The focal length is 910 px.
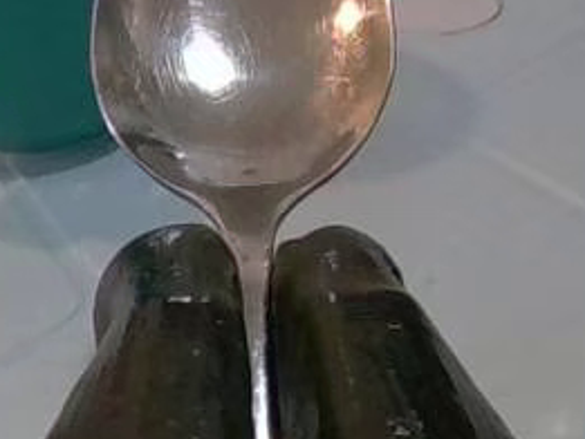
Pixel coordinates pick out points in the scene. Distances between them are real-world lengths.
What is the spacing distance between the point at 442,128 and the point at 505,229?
0.05 m

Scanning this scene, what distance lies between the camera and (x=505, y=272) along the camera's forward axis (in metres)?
0.20

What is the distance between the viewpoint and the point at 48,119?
0.24 m

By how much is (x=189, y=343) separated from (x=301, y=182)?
0.05m

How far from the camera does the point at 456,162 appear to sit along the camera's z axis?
24.0 centimetres

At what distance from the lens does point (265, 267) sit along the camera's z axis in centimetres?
10.8

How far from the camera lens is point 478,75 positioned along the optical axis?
0.28 metres

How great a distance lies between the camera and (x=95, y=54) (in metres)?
0.12

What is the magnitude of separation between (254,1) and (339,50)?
1.3cm

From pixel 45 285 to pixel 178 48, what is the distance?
0.330 feet

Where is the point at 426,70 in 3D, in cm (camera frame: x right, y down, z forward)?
(3.9, -4.5, 28.2)

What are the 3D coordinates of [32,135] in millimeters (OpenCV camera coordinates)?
(-70, -23, 239)

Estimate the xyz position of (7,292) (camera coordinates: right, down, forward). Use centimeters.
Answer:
(-6.5, 1.7, 20.4)

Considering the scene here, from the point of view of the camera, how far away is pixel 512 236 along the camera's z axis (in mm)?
214

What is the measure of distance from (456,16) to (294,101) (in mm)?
206

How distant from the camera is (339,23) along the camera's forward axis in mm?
124

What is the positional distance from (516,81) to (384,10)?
0.515 feet

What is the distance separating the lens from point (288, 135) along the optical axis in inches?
4.73
